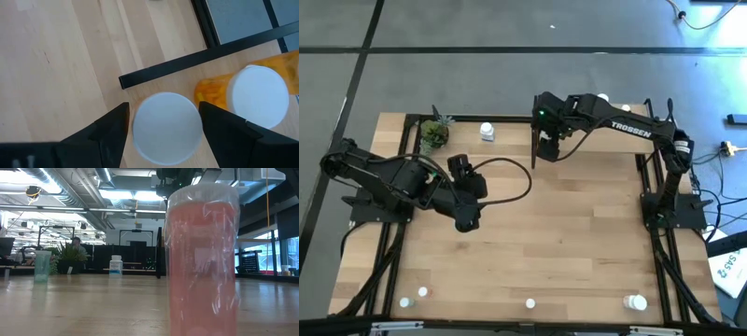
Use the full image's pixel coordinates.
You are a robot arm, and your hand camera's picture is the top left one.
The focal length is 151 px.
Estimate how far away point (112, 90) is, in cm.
29.5
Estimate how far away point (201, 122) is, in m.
0.094
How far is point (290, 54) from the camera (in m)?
0.131
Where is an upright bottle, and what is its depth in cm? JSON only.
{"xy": [167, 127], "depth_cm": 9.1}
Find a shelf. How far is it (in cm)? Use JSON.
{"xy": [186, 62], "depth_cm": 13.3}
